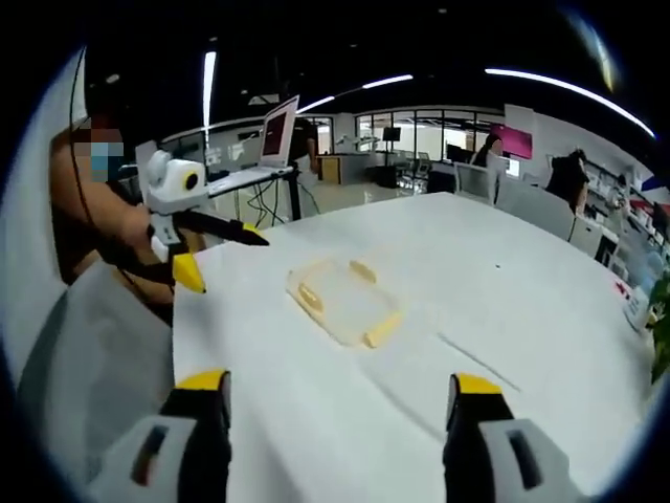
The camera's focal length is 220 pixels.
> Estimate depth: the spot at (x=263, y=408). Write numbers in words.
seven inches
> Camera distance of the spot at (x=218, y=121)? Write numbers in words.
one hundred fifty-three inches
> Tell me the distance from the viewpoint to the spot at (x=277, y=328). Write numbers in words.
eleven inches
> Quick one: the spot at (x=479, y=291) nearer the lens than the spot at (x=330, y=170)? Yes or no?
yes
